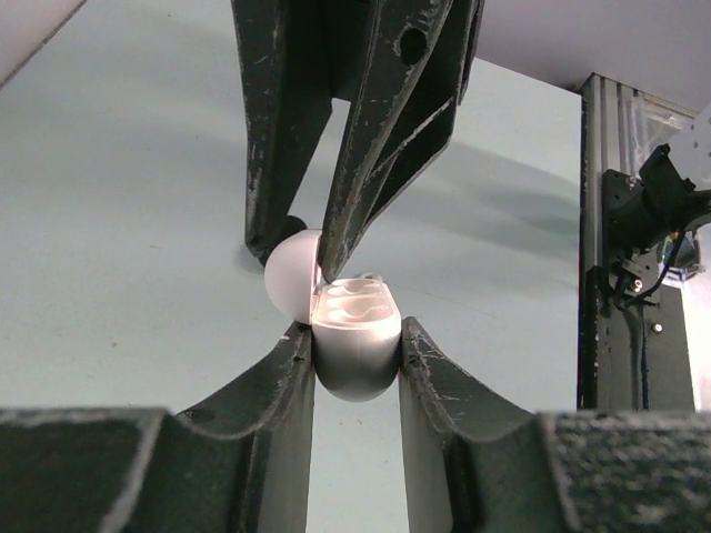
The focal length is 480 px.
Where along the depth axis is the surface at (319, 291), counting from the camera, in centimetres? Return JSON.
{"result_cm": 13.7}
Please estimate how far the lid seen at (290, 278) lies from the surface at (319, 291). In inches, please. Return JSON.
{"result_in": 0.5}
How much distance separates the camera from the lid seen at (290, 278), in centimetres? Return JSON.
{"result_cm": 12.6}
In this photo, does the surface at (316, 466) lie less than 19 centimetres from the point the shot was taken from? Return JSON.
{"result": false}
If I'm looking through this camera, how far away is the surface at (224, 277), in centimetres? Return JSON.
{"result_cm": 48.6}
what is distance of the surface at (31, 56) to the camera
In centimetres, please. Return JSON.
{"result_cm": 57.8}
